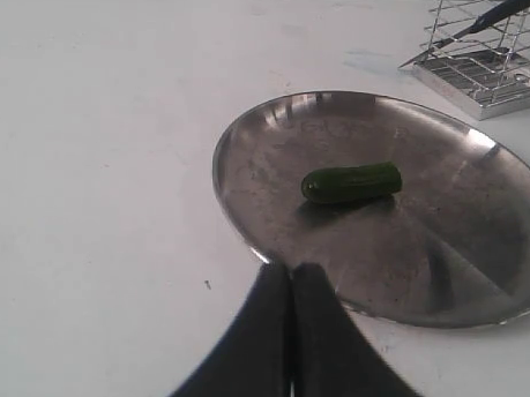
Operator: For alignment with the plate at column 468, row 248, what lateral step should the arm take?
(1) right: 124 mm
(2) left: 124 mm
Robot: 1
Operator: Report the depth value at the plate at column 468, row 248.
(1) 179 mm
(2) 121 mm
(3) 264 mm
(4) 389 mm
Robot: 4
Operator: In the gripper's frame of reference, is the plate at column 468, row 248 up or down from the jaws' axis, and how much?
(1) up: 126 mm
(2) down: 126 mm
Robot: 2
